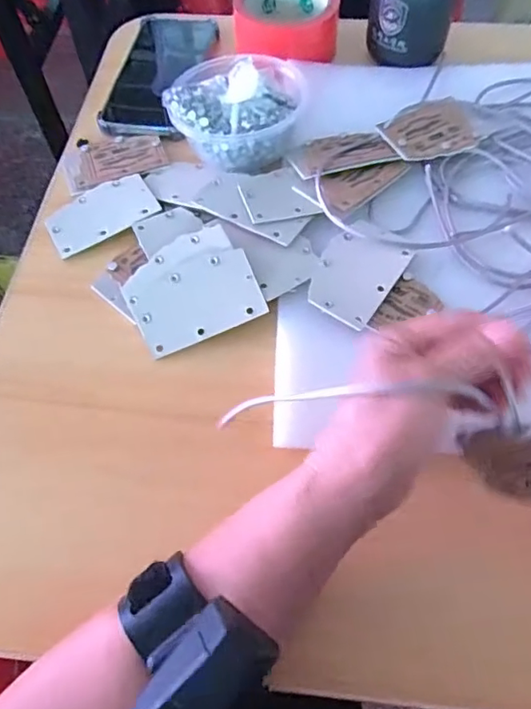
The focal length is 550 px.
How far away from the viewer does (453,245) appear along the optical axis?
39.8 cm

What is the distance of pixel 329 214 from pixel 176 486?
0.727 ft

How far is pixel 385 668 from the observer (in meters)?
0.291

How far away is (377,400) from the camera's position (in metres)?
0.262

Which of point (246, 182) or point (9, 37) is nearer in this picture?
point (246, 182)

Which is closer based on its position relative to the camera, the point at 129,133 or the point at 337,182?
the point at 337,182

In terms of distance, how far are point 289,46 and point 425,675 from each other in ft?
1.654

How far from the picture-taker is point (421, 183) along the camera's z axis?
1.398ft

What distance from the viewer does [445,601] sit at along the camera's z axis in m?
0.301

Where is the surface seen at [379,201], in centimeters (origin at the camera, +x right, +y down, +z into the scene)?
(8.6, -11.6, 41.7)

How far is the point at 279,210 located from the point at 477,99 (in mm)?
207

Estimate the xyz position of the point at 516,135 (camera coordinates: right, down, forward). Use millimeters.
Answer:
(202, -177, 446)

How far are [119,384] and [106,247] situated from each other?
117 millimetres

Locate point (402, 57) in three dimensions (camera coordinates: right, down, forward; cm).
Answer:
(12.5, -27.0, 50.2)

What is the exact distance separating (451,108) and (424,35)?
0.093m

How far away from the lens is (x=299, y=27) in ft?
1.646

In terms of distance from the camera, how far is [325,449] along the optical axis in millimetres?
265

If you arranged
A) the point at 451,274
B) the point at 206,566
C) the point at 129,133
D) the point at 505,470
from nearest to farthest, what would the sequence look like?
1. the point at 206,566
2. the point at 505,470
3. the point at 451,274
4. the point at 129,133

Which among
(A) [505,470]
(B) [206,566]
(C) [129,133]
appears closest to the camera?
(B) [206,566]

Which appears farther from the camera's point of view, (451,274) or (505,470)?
(451,274)

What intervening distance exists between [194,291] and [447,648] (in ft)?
0.859

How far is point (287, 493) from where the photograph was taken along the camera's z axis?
26.1 centimetres

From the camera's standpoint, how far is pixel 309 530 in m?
0.248
